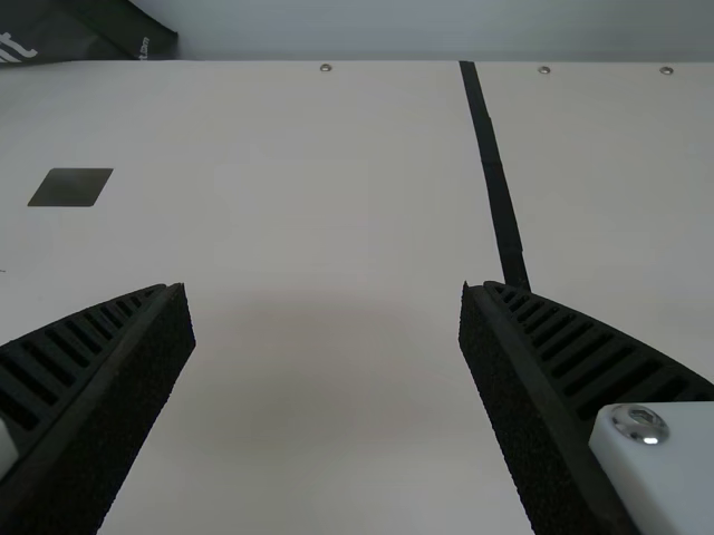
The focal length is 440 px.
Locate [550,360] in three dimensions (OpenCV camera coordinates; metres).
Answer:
(0.043, 0.021, 0.097)

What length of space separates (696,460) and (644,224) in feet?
1.195

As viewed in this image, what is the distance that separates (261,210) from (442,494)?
24.5 cm

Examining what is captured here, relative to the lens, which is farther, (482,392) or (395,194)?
(395,194)

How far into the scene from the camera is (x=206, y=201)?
36.3 cm

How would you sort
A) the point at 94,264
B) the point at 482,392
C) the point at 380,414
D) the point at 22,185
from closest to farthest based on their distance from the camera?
the point at 482,392 → the point at 380,414 → the point at 94,264 → the point at 22,185

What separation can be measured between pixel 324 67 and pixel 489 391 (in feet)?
1.542

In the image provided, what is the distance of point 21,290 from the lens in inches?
11.93

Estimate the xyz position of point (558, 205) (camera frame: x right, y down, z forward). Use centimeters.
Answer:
(17.3, -5.3, 37.7)

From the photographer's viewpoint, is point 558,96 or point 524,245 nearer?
point 524,245

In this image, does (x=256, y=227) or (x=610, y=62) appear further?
(x=610, y=62)

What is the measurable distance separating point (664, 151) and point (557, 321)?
0.427 m

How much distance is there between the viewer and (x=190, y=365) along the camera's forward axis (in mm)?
278

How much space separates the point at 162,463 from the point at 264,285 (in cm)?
12.8

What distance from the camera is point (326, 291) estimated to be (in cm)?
31.5

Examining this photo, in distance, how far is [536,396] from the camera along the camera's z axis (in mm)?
87

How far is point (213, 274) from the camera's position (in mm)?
319

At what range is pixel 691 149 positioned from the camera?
16.98 inches

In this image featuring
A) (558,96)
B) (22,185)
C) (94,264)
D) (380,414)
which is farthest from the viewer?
(558,96)

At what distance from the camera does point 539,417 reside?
8.3cm

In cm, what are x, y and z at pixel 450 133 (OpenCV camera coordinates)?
(9.1, -13.2, 43.1)

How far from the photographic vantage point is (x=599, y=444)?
0.073 metres

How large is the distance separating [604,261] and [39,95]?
558mm
